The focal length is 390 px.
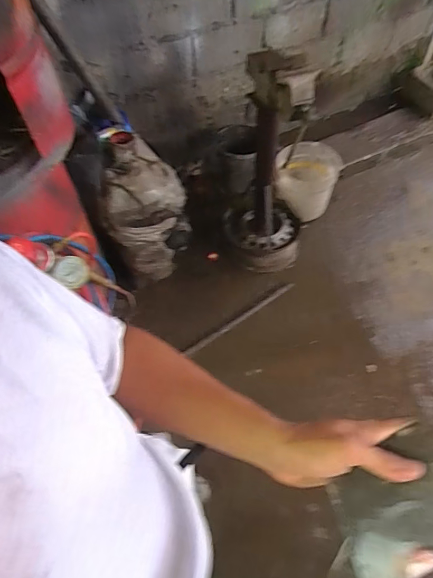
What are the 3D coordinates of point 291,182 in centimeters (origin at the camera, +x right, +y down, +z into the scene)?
(37.5, -53.2, 194.1)

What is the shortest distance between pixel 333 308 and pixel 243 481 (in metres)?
0.876

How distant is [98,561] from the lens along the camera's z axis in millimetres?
281

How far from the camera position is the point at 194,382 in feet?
1.416

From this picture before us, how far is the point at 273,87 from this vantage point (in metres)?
1.277

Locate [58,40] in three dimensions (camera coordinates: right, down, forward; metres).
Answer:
(-0.593, -0.930, 1.463)

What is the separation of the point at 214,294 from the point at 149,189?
1.909 feet

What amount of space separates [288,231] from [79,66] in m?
1.145

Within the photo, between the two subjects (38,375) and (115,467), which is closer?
(38,375)

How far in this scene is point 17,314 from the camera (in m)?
0.280

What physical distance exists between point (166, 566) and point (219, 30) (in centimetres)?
209.1

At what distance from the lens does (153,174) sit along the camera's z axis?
5.102ft

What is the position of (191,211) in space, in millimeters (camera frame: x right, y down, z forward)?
(-133, -419, 2111)

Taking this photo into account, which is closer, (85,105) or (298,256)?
(85,105)

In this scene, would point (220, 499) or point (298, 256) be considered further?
point (298, 256)

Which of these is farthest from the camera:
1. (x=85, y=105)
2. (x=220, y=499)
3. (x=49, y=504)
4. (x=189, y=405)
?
(x=85, y=105)

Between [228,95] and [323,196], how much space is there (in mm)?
793

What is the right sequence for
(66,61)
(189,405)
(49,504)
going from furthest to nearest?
(66,61), (189,405), (49,504)

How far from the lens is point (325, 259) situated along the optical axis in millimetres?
1965

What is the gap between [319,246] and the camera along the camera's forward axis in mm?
2006

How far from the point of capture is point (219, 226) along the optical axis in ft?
6.796

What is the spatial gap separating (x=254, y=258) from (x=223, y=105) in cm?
94.4

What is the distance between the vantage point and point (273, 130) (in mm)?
1419
